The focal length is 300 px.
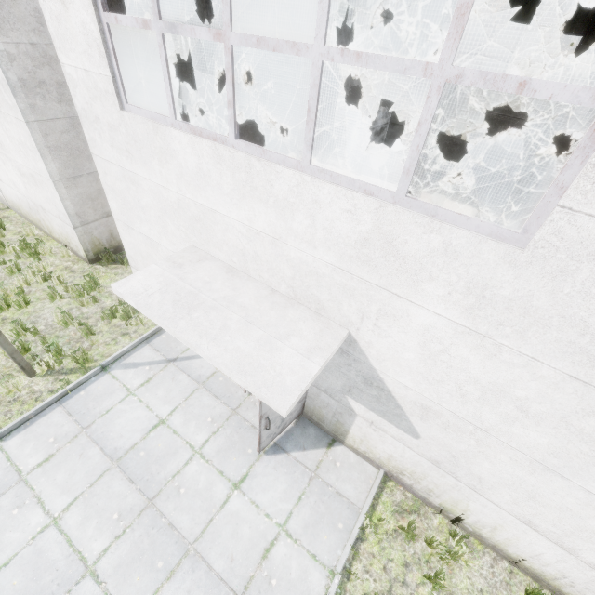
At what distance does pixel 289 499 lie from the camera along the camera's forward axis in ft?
17.1

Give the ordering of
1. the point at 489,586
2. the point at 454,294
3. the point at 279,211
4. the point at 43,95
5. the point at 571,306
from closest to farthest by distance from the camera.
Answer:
the point at 571,306
the point at 454,294
the point at 279,211
the point at 489,586
the point at 43,95

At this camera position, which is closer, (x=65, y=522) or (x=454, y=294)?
(x=454, y=294)

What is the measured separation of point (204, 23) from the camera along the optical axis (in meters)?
6.17

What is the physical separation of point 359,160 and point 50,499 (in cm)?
1695

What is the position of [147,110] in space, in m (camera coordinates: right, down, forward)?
(-2.17, -2.71, 4.31)

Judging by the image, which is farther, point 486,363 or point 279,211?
point 279,211

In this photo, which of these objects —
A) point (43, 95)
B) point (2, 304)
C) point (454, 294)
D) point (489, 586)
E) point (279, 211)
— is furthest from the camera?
point (2, 304)

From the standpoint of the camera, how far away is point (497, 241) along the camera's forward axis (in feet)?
8.46

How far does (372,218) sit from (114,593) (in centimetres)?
609

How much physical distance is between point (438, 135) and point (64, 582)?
2047cm

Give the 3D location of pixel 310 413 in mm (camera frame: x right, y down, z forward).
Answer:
(257, 2368, 6086)

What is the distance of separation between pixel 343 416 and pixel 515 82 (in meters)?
5.00

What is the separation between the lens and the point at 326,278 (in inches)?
154

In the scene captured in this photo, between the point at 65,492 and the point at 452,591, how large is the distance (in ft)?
20.9

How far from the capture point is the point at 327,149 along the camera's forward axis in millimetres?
12586

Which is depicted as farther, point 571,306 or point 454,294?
point 454,294

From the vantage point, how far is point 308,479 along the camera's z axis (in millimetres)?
5469

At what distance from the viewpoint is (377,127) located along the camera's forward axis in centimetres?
1597

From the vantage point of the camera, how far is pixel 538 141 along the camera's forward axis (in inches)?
547

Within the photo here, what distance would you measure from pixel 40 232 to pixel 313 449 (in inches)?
452

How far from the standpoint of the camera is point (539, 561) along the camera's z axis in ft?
14.4

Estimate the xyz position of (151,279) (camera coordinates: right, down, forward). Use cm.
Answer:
(-224, -28, 454)
